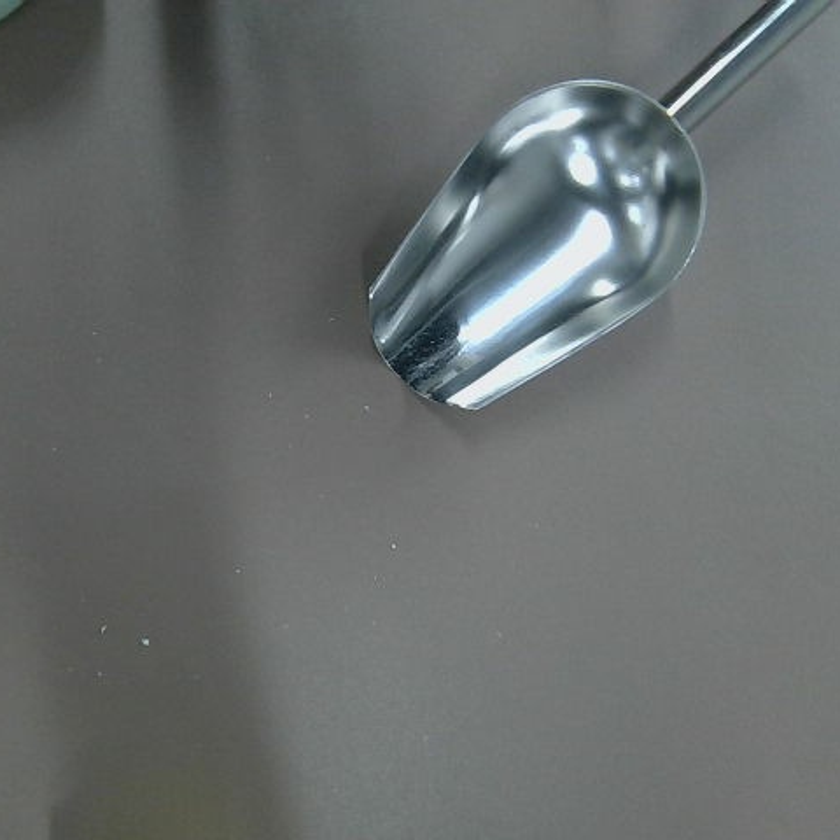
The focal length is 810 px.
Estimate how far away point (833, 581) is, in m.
0.365
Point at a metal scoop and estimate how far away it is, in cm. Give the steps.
Position in the image: (560, 228)
Edges: (517, 105), (690, 253)
Span in the image = sqrt((690 - 517)^2 + (253 - 105)^2) = 228 px
True span ≈ 9.4 cm
Distance from the camera = focal length * true span / span in the image = 810 * 9.4 / 228 = 33.4 cm
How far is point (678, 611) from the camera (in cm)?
36.4
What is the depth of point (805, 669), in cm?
36.5
